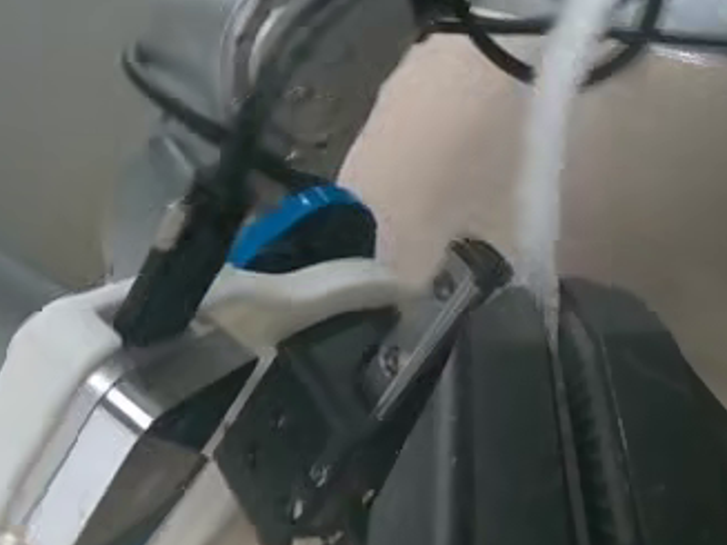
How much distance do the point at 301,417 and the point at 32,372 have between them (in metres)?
0.061

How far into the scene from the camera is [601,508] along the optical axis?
62 mm

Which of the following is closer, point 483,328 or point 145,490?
point 483,328

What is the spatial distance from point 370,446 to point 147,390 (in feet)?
0.182

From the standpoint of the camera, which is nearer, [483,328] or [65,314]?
[483,328]

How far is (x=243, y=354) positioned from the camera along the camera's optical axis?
18.0 cm

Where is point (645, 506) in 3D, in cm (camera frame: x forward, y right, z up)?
(5.9, 2.0, -1.6)

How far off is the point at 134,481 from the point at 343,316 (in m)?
0.069

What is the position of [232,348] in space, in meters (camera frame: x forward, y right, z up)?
(0.179, -0.026, -0.015)

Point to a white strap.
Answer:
(543, 167)

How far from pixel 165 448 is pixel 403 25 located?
0.176 metres

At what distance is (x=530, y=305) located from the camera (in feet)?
0.271

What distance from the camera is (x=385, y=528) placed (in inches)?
2.54

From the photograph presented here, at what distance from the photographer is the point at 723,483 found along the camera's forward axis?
0.201ft

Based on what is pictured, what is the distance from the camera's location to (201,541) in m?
0.399

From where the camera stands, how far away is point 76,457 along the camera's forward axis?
15.4 centimetres

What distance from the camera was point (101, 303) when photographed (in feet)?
0.532
